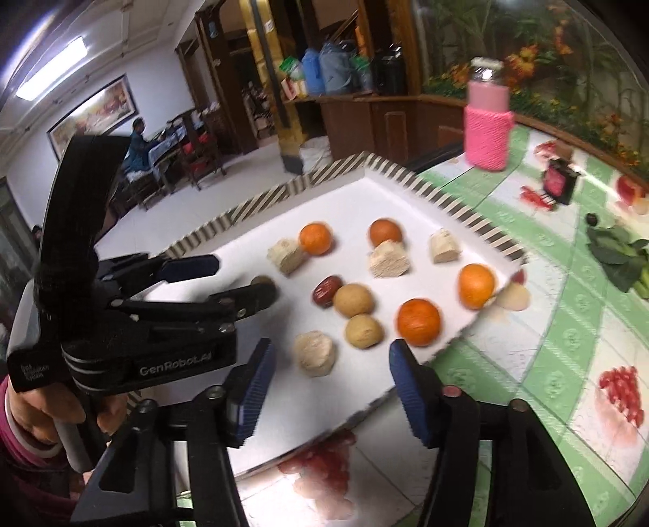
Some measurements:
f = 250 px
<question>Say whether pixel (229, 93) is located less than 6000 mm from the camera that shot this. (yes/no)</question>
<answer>Yes.</answer>
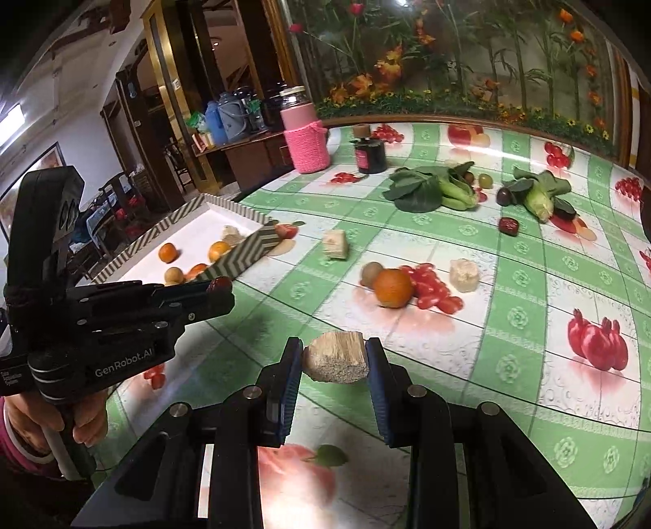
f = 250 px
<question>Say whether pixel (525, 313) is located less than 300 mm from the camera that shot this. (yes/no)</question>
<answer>Yes.</answer>
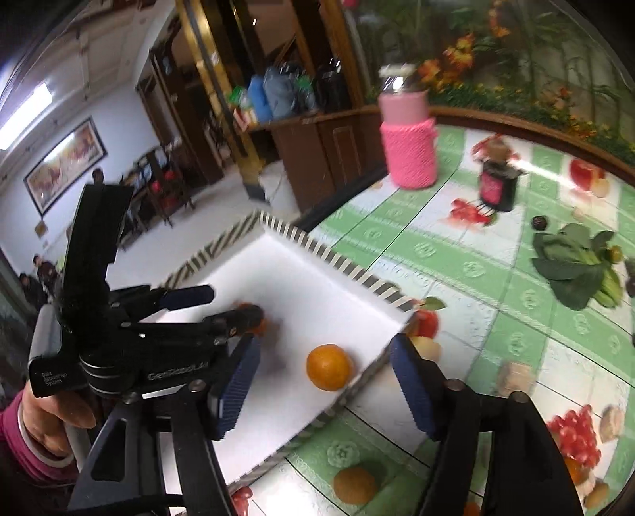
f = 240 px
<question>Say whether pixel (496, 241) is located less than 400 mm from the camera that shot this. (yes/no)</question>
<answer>Yes.</answer>
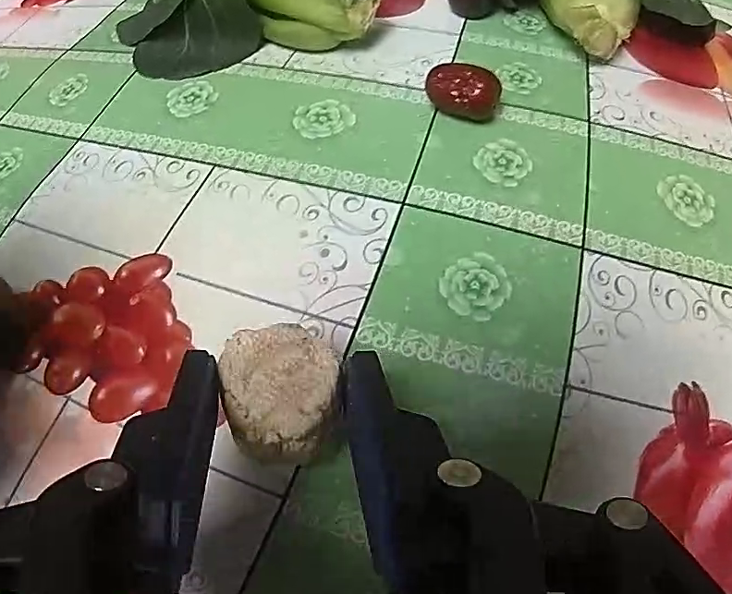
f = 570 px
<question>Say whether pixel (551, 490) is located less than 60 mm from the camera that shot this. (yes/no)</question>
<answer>No.</answer>
